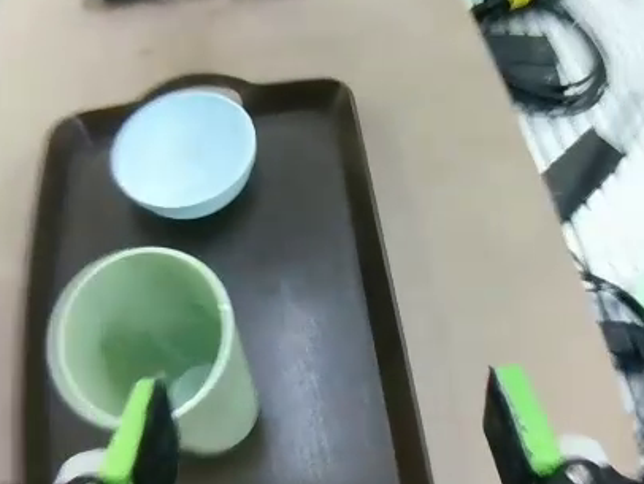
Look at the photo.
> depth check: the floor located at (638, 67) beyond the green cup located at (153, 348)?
Yes.
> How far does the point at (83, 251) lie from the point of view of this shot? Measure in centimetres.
46 cm.
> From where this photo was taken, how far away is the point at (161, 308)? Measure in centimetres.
32 cm.
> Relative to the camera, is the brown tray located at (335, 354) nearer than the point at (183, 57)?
Yes.
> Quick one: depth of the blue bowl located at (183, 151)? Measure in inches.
17 in.
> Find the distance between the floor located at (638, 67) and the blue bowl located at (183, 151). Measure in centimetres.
69 cm.
